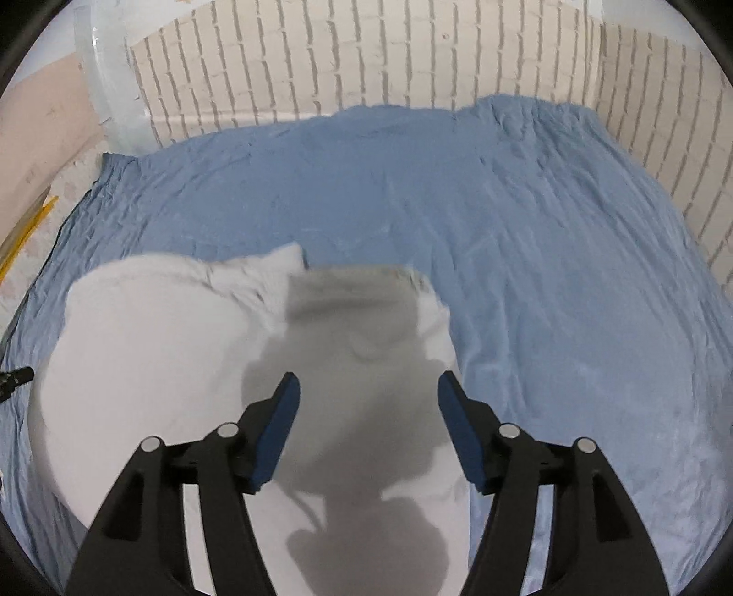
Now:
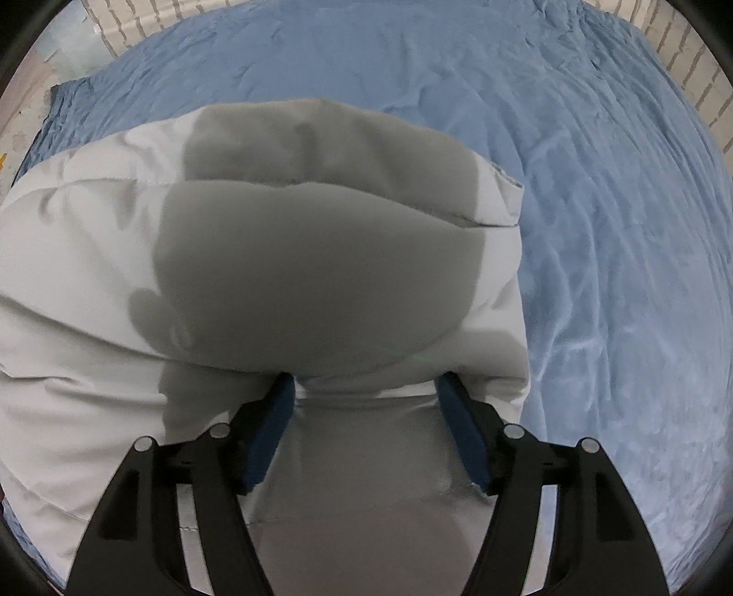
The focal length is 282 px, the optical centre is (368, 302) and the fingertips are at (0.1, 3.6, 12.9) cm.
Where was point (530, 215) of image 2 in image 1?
[454, 297]
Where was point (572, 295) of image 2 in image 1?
[481, 338]
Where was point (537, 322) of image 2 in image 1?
[455, 354]
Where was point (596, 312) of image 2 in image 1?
[503, 347]
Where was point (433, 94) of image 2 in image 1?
[400, 225]
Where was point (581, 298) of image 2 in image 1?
[488, 340]
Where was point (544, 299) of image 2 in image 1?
[460, 341]
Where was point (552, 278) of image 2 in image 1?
[465, 330]
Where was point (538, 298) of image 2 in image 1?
[458, 340]
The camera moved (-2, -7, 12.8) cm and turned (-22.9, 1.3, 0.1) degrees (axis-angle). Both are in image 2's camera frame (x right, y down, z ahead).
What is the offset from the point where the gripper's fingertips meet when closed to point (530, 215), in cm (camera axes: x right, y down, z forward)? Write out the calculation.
Same point in image 1: (454, 297)
Lens distortion: too large to triangulate
Depth by eye ≈ 16.6 cm
Right of the camera ≈ 11.3 cm
Down from the camera ≈ -6.1 cm
Offset = (right, down, depth) − fingertips = (11.3, -6.1, 16.6) − (0.1, 3.6, 12.9) = (11.2, -9.7, 3.7) cm
Between the fingers? no
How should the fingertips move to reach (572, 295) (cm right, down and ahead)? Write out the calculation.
Same point in image 1: (481, 338)
Lens distortion: too large to triangulate
Depth by eye ≈ 14.9 cm
Right of the camera ≈ 13.4 cm
Down from the camera ≈ -0.5 cm
Offset = (right, down, depth) − fingertips = (13.4, -0.5, 14.9) − (0.1, 3.6, 12.9) = (13.3, -4.1, 2.0) cm
Between the fingers? no
